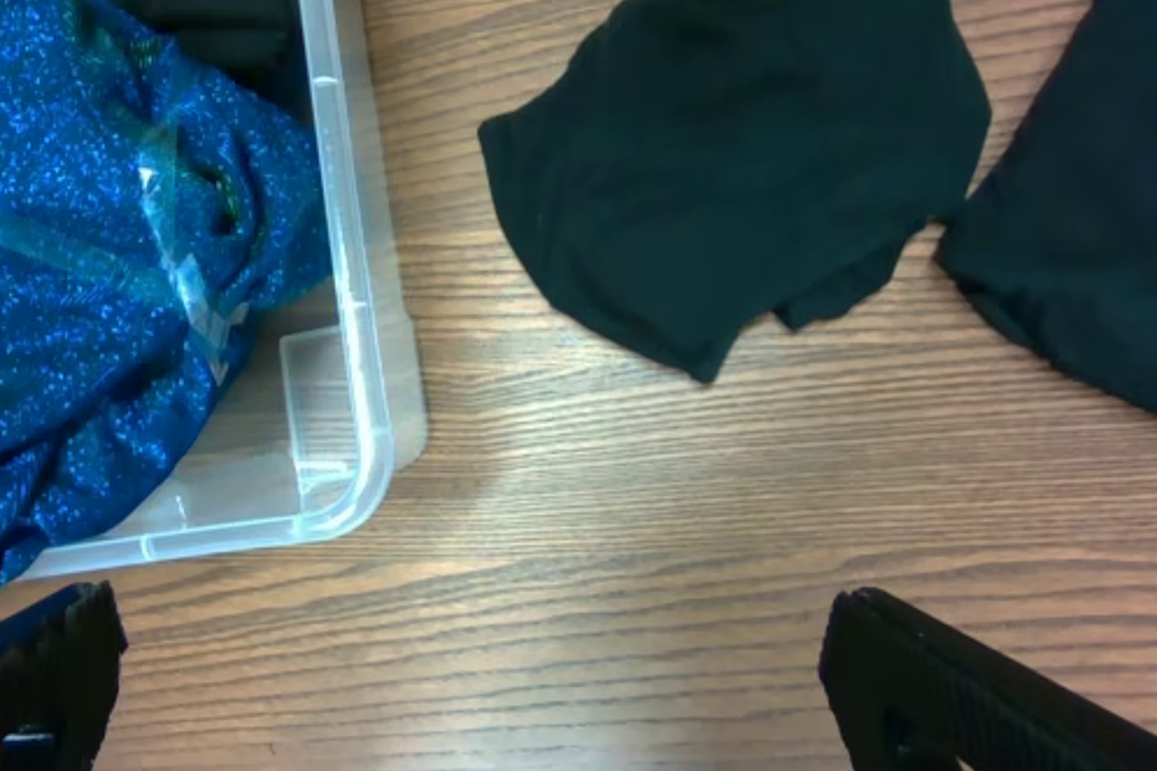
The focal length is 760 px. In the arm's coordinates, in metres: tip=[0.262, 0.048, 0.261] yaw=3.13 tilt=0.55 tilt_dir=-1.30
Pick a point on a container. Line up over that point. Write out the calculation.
Container: at (287, 450)
Spot straight below the gripper: (570, 479)
Error right in the picture ≈ -0.144 m
Error up in the picture ≈ 0.012 m
Picture right, in the arm's axes = (cos(yaw), sin(yaw)) = (cos(3.13), sin(3.13)) = (-1.000, 0.012)
Picture up, in the arm's axes = (-sin(yaw), cos(yaw)) = (-0.012, -1.000)
Move = error right * picture right + error up * picture up = -0.144 * (-1.000, 0.012) + 0.012 * (-0.012, -1.000) = (0.144, -0.014) m
New position = tip + move = (0.262, 0.048) + (0.144, -0.014) = (0.406, 0.034) m
Distance to move = sqrt(0.144^2 + (-0.014)^2) = 0.145 m
Already lined up (within 0.02 m)? 0.145 >= 0.02, so no
